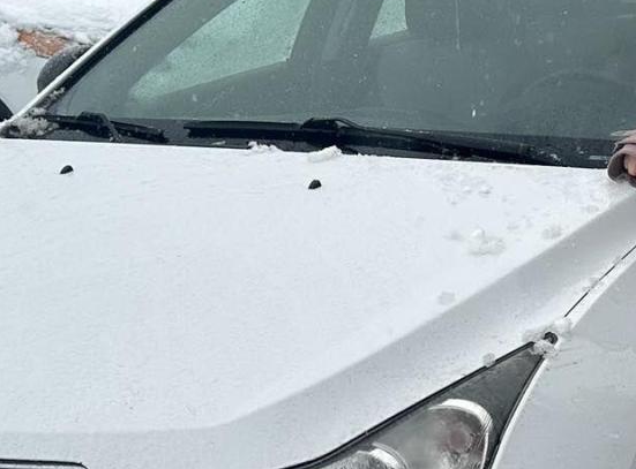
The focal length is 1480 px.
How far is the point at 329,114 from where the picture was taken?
10.1 ft

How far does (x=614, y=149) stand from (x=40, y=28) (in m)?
3.79

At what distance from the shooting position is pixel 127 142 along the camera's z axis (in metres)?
3.15

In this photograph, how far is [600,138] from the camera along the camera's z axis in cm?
278

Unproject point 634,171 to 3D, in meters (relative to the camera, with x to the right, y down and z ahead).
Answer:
(0.54, -0.11, 2.52)

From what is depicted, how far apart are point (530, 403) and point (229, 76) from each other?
160cm

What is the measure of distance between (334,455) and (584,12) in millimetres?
1500

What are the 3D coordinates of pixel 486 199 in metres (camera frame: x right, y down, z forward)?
(0.29, -0.06, 2.55)

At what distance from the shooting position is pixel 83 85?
3530 millimetres

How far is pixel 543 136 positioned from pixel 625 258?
50 centimetres

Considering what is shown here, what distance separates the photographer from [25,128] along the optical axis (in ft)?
11.0

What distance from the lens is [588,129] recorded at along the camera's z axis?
2823mm

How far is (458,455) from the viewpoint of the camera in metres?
1.99

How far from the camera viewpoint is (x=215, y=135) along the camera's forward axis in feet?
10.1

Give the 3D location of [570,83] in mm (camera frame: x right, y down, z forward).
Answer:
(508, -304, 2964)

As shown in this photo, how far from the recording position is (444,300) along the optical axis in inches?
85.5
